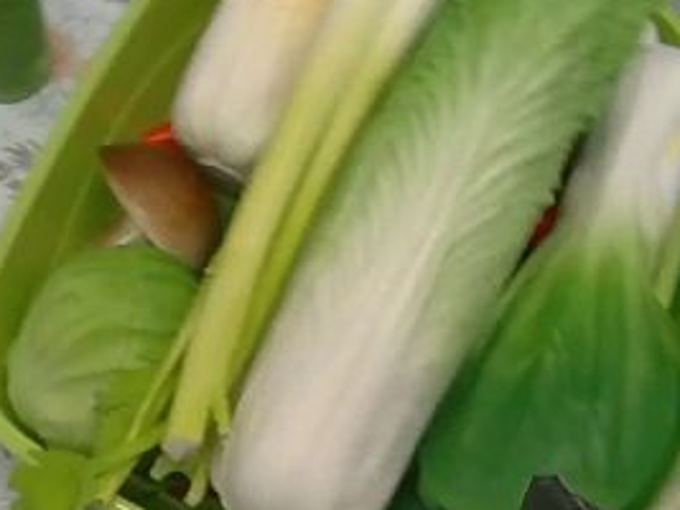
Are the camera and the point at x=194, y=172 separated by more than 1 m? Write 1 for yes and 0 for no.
0

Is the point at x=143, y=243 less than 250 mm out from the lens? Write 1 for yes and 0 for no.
0

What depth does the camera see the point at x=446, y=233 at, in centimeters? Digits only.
37.0

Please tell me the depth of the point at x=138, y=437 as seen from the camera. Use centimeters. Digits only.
37.5

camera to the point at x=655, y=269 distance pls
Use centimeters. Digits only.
41.5

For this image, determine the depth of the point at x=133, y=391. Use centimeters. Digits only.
38.7

